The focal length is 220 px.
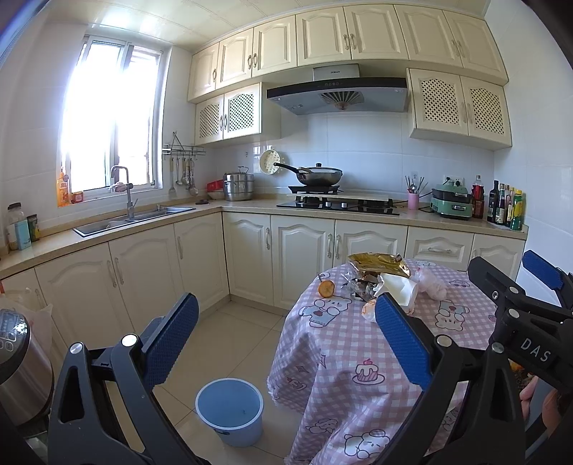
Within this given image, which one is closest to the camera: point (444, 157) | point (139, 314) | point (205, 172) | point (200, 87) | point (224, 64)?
point (139, 314)

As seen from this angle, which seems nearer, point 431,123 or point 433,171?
point 431,123

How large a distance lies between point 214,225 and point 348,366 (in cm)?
135.5

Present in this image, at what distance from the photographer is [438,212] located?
110.3 cm

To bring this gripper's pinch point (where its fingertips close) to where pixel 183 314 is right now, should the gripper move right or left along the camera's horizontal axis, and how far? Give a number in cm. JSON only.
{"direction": "left", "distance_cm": 4.9}

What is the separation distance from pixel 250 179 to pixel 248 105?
63.9 cm

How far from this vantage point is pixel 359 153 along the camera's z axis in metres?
1.573

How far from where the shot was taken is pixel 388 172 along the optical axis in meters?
1.508

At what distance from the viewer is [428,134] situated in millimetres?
1147

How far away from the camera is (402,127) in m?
1.373

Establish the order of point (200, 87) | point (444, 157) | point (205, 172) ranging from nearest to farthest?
point (444, 157), point (200, 87), point (205, 172)

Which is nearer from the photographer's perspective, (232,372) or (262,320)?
(232,372)

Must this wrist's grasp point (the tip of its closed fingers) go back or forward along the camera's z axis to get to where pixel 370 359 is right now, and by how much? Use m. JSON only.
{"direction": "forward", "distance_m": 0.166}

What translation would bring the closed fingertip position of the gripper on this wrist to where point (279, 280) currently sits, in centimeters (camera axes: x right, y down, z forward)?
(-4.6, 28.7, 133.8)

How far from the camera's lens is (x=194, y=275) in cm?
134.9

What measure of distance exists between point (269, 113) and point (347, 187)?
0.869 m

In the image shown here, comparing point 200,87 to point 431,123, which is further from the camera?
point 200,87

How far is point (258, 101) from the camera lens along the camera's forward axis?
1.497 m

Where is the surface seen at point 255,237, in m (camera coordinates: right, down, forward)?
(-0.208, 0.028, 1.468)

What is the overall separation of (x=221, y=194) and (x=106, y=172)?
1.066m

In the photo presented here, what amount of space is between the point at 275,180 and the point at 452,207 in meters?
1.437

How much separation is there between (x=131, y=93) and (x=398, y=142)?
223.0 cm

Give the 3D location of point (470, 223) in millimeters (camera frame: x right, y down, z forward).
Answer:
(1020, -54, 911)

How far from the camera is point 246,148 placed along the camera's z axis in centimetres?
199.9

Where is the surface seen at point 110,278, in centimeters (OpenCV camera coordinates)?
(-85.1, 22.2, 80.5)

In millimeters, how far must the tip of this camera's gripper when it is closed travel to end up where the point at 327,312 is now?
349

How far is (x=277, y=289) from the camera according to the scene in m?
1.495
